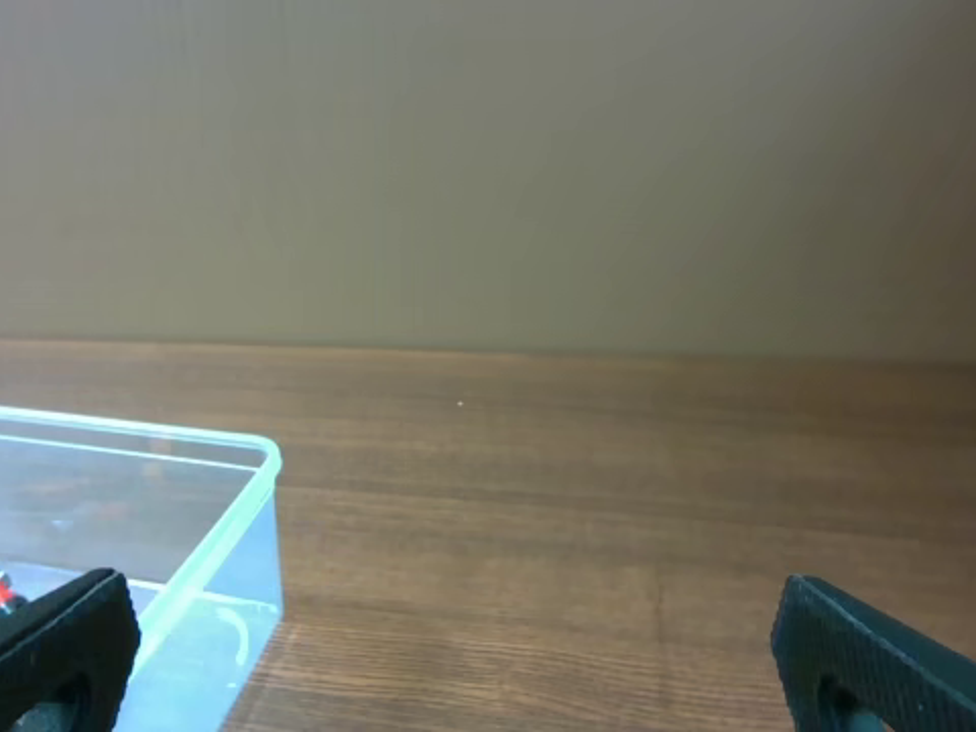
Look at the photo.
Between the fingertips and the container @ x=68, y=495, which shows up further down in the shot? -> In the shot, the fingertips appear further down.
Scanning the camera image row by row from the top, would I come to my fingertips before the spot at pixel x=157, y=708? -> Yes.
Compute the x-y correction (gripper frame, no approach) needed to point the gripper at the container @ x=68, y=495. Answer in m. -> The gripper should go 0.219 m to the left and 0.148 m down.
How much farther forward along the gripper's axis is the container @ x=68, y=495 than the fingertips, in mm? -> Roughly 229 mm.
